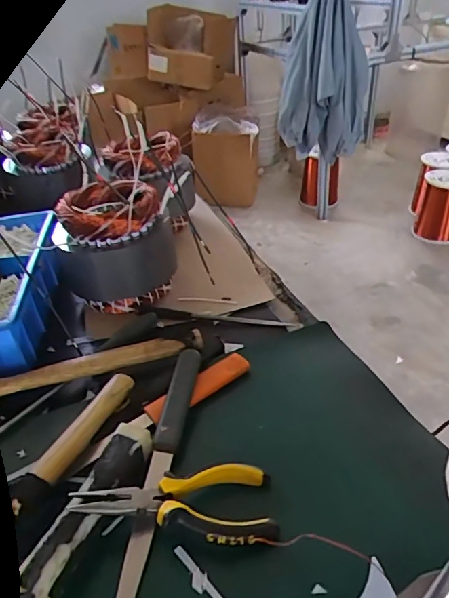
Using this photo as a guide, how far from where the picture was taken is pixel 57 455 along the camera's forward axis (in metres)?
0.423

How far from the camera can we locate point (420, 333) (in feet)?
5.814

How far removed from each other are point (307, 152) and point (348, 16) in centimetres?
73.4

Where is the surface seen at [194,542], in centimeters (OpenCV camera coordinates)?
(-2.3, 18.8, 36.6)

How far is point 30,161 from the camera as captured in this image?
33.05 inches

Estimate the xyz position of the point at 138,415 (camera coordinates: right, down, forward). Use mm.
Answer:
(-85, 115, 466)

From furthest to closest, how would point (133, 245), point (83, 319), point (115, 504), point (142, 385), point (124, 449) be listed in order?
point (83, 319)
point (133, 245)
point (142, 385)
point (124, 449)
point (115, 504)

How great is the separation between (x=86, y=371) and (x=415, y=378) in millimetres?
1349

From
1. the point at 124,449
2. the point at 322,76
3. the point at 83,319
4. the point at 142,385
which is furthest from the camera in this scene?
the point at 322,76

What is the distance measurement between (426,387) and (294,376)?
1230 millimetres

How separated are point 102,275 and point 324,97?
81.23 inches

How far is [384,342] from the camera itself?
1.750m

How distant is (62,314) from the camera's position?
2.258 ft

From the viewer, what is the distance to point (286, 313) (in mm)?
608

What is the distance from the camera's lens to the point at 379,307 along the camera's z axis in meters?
1.940

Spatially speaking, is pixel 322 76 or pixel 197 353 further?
pixel 322 76

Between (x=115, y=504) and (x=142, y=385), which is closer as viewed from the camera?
(x=115, y=504)

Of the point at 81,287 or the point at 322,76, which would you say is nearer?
the point at 81,287

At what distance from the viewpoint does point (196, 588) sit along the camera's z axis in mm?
336

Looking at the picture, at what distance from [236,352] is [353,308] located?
4.931ft

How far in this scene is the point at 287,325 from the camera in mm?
568

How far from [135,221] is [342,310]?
1.499m

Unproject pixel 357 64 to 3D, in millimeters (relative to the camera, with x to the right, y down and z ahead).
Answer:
(681, -1197, 2414)
